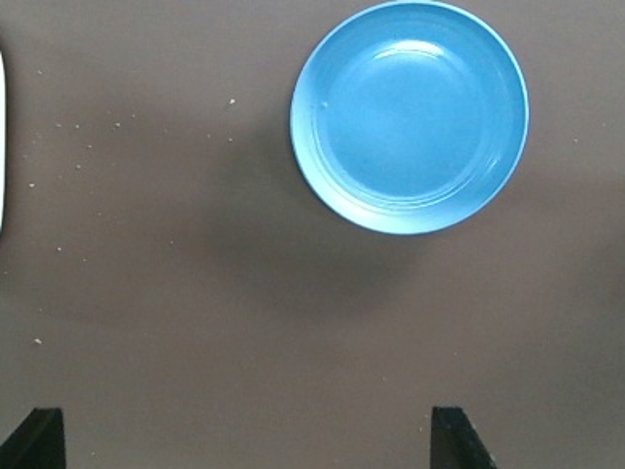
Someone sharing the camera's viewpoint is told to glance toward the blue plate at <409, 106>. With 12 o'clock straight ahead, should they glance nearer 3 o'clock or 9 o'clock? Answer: 3 o'clock.
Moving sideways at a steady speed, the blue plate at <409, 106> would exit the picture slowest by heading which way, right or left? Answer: Left.
